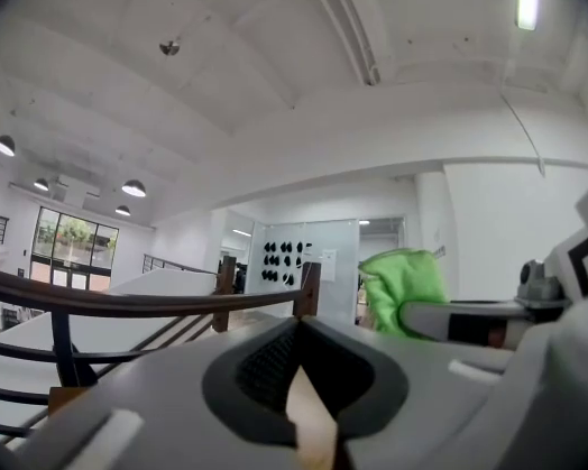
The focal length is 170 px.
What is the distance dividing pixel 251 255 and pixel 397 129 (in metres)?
3.895

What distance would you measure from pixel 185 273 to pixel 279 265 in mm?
2468

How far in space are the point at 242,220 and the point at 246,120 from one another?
2313 millimetres

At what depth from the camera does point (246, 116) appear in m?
2.628

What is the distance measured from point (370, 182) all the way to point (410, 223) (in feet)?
4.053

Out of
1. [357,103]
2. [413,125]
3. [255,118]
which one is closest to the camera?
[413,125]

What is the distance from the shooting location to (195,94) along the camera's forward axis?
207.3 cm

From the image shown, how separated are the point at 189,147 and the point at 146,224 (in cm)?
353.0

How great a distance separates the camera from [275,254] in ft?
14.260

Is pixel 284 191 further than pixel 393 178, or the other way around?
pixel 393 178

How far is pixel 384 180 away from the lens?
11.001 feet

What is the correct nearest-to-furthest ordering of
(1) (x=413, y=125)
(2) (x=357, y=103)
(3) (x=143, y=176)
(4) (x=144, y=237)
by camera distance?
(1) (x=413, y=125), (2) (x=357, y=103), (3) (x=143, y=176), (4) (x=144, y=237)

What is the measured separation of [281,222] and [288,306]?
2.113 meters

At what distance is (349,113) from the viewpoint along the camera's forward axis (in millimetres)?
1763

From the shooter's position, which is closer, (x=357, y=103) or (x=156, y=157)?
(x=357, y=103)

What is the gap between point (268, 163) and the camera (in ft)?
7.485

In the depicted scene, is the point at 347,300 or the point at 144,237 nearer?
the point at 347,300

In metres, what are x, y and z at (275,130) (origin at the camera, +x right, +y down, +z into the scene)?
(-0.285, -1.615, 2.368)

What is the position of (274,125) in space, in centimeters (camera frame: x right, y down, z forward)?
(-31.2, -175.5, 241.3)

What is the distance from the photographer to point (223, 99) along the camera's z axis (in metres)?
2.240

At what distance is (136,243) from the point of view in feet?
15.109

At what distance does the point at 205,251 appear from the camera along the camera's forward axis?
10.304ft

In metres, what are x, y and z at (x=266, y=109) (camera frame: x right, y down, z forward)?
(-0.470, -2.159, 2.498)
